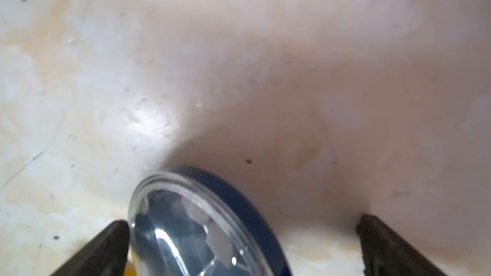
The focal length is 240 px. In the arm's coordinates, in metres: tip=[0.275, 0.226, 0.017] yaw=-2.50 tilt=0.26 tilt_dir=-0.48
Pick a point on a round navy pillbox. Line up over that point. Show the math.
Round navy pillbox: at (212, 245)
Going straight down, the gripper lands at: (243, 239)
Gap right in the picture: about -0.009 m
Gap up in the picture: about 0.006 m (measured parallel to the ground, though from here the point appears below the landing spot)
Picture right, in the arm's axes = (cos(yaw), sin(yaw)) = (cos(-2.50), sin(-2.50)) = (-0.801, -0.598)
Picture up, in the arm's axes = (-sin(yaw), cos(yaw)) = (0.598, -0.801)
Move = gap right * picture right + gap up * picture up = -0.009 * (-0.801, -0.598) + 0.006 * (0.598, -0.801) = (0.011, 0.001) m
New position = tip + move = (0.275, 0.226) + (0.011, 0.001) = (0.286, 0.227) m
Length of the move = sqrt(0.011^2 + 0.001^2) = 0.011 m
Already lined up (within 0.02 m)? 0.011 < 0.02, so yes
